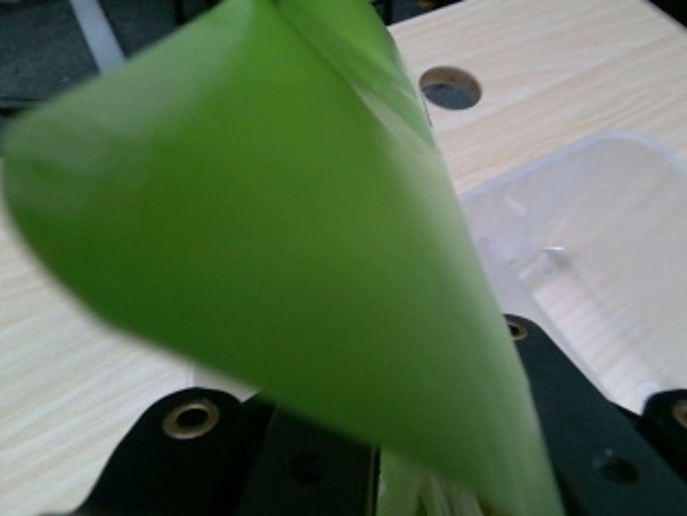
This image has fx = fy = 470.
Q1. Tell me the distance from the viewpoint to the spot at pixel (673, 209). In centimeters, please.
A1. 21.4 cm

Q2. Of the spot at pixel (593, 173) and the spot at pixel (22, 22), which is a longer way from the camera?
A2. the spot at pixel (22, 22)

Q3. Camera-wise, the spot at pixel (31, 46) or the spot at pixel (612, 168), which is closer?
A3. the spot at pixel (612, 168)

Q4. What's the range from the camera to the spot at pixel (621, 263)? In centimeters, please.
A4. 25.3 cm

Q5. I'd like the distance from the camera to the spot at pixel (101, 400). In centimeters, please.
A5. 23.8 cm

